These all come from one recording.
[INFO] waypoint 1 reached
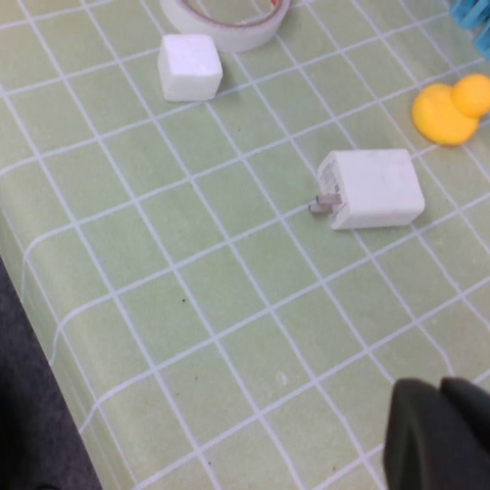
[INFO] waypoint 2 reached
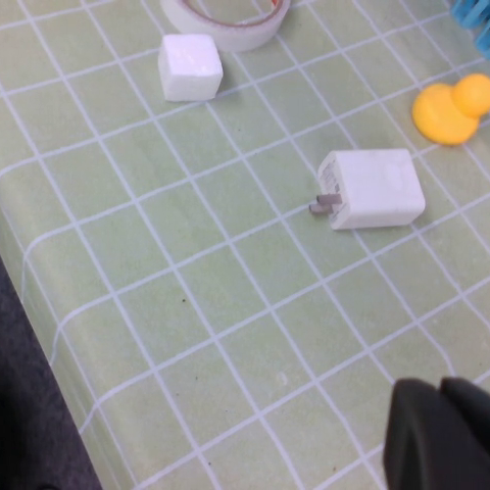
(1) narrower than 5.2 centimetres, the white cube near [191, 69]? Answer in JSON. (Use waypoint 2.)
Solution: {"value": true}
